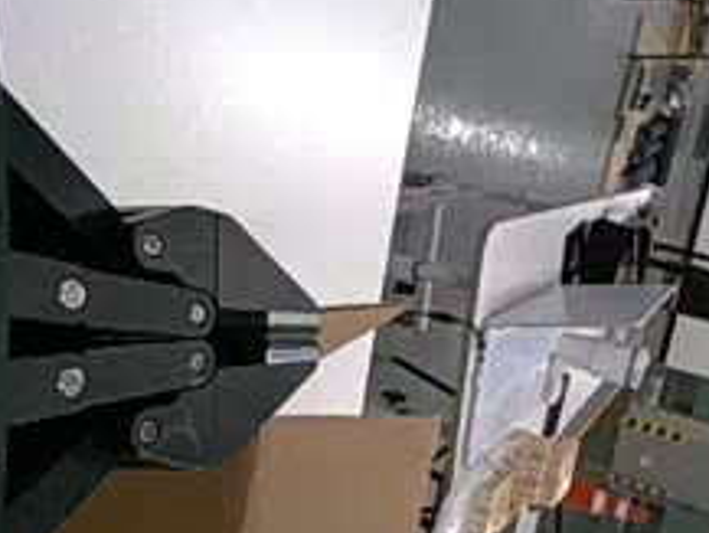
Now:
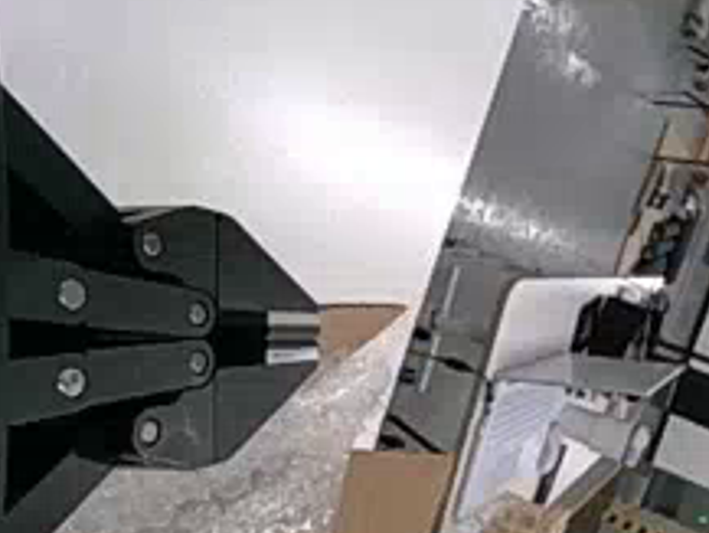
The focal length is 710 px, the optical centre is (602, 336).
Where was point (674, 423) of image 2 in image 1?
[683, 322]
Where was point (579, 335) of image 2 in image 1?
[568, 264]
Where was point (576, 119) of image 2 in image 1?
[544, 26]
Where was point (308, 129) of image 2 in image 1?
[219, 146]
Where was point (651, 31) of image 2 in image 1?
out of view
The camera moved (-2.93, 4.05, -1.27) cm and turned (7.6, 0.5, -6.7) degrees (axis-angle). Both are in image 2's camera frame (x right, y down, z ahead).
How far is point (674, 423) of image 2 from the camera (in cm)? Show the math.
Same point in image 1: (683, 322)
Lens distortion: small
With the camera's turn undone = (683, 322) rotated by (-7.6, -0.5, 6.7) degrees = (673, 426)
Disparity in y = 426 - 423 = 3 px, too small to triangulate
Depth ≈ 923.2 cm
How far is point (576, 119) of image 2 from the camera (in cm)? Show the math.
Same point in image 1: (544, 26)
Lens distortion: small
With the camera's turn undone = (544, 26) rotated by (-7.6, -0.5, 6.7) degrees = (570, 128)
Disparity in y = 128 - 119 = 9 px, too small to triangulate
Depth ≈ 331.2 cm
